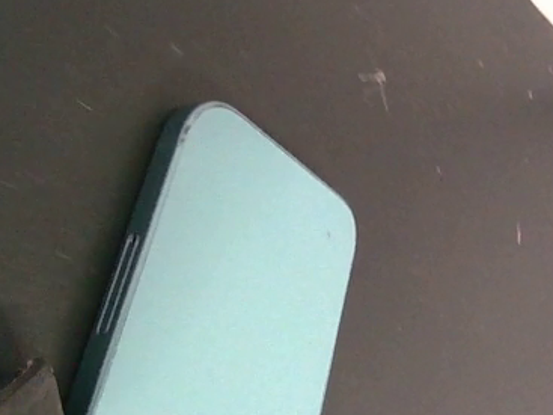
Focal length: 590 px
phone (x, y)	(208,346)
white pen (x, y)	Not found
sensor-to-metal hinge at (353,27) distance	Not found
